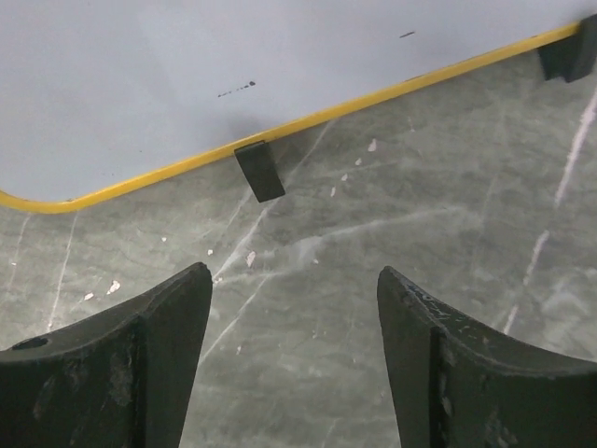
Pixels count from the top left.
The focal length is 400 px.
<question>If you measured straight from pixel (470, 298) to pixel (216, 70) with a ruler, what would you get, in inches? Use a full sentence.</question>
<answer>A straight line from pixel (470, 298) to pixel (216, 70) would be 6.3in long.</answer>
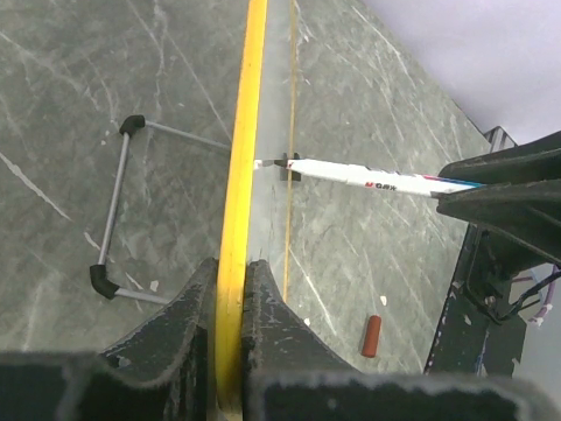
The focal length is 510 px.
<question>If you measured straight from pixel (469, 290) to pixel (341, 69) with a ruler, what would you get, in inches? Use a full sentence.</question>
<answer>A straight line from pixel (469, 290) to pixel (341, 69) would be 12.3in long.</answer>
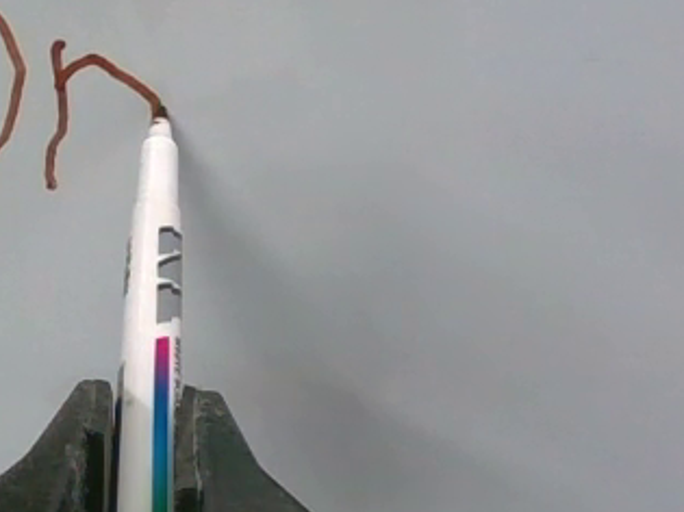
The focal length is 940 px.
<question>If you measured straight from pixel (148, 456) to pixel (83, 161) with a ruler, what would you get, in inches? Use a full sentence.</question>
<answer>A straight line from pixel (148, 456) to pixel (83, 161) would be 4.1in long.</answer>
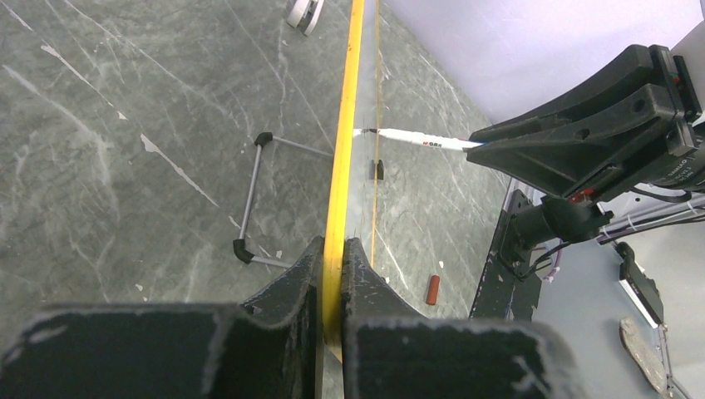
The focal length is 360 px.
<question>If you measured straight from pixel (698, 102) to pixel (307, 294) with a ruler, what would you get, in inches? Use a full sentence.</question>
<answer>A straight line from pixel (698, 102) to pixel (307, 294) would be 10.0in long.</answer>
